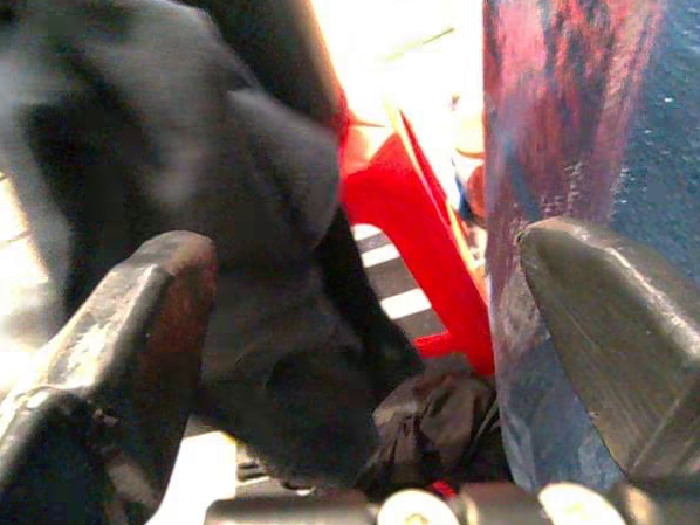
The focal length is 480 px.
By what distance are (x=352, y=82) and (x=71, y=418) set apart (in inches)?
19.08

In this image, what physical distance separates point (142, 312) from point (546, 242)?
0.075 m

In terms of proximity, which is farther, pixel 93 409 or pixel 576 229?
pixel 576 229

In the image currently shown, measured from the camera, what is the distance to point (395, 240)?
48.1 cm

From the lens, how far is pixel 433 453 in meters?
0.649

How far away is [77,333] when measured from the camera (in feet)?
0.204

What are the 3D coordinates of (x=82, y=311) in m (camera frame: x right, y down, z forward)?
(-0.038, 0.007, 0.066)

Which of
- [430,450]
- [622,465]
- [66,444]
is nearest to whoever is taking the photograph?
[66,444]

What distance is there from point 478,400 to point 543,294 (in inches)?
23.62

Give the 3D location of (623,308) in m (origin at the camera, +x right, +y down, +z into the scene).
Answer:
(0.041, 0.007, 0.071)

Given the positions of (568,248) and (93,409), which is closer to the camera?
(93,409)

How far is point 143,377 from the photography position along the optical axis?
63 mm

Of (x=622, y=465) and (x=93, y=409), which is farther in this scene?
(x=622, y=465)

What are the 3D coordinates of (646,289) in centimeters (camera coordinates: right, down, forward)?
(4.4, 0.4, 7.0)

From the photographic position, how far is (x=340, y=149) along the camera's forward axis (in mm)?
444

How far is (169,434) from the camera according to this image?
0.231 feet

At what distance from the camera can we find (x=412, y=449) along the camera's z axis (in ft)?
2.187

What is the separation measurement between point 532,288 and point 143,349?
7.8 cm

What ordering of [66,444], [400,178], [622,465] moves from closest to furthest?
[66,444] < [622,465] < [400,178]

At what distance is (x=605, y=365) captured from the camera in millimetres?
74

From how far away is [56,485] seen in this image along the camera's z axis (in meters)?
0.053

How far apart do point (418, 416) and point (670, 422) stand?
0.654m

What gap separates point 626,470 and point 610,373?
16 millimetres
